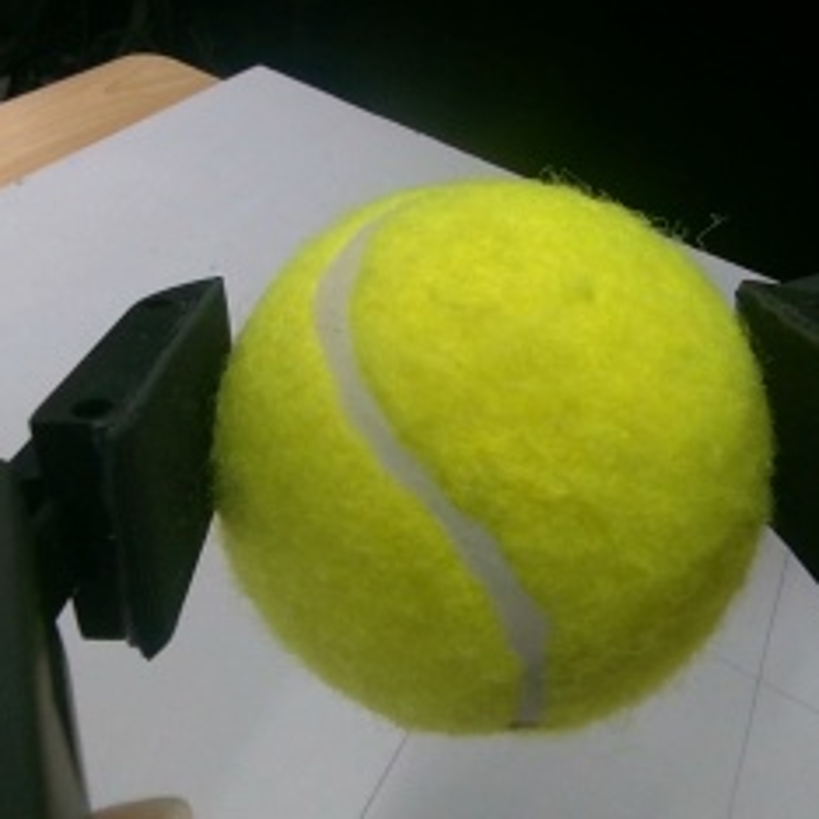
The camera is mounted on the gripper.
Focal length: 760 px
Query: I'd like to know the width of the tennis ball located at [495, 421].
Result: 0.064 metres
